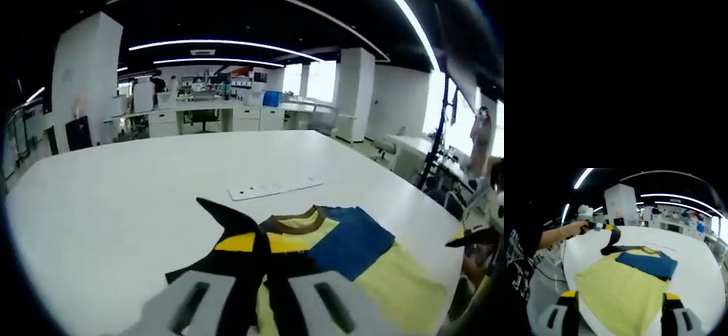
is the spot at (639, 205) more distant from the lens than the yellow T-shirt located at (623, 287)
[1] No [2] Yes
2

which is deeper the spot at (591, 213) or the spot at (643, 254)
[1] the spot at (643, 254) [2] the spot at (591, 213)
1

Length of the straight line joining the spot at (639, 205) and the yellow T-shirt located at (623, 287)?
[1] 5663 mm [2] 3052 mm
1

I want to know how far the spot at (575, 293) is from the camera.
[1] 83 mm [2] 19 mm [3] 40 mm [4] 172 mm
1

